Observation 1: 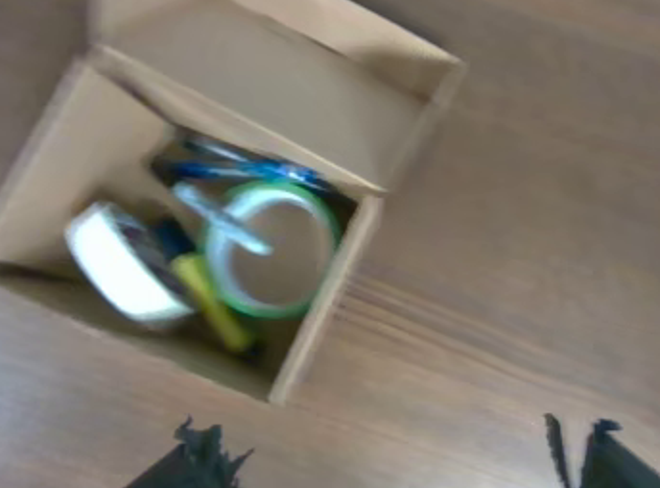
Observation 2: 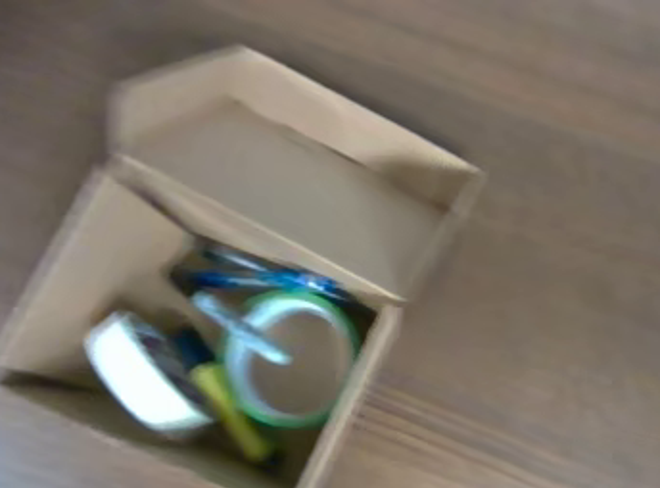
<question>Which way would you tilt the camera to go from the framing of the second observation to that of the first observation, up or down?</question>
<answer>down</answer>
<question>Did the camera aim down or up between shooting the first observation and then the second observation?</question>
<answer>up</answer>
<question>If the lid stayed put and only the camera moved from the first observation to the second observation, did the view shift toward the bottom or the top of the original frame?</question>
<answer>the top</answer>
